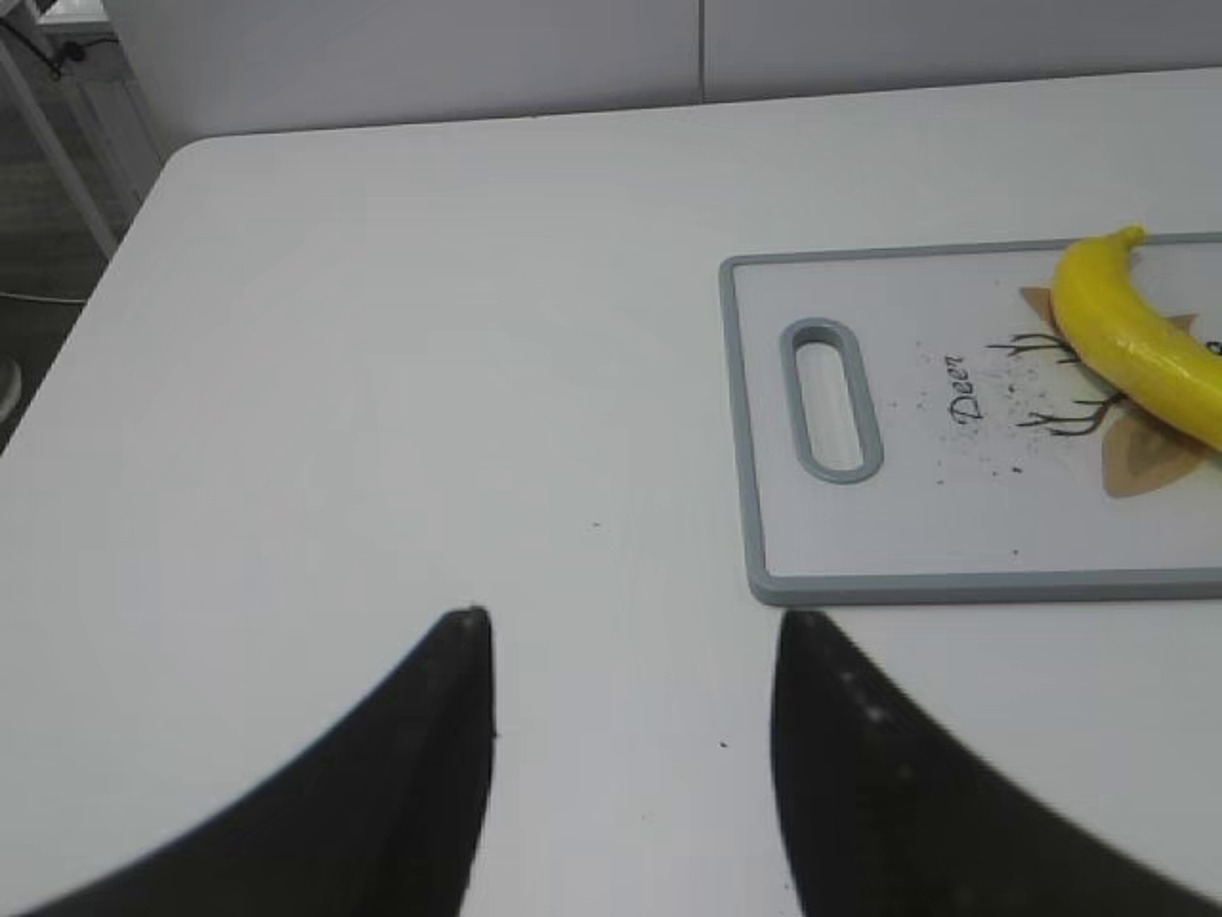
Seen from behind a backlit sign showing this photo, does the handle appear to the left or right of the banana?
right
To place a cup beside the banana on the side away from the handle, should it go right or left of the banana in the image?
right
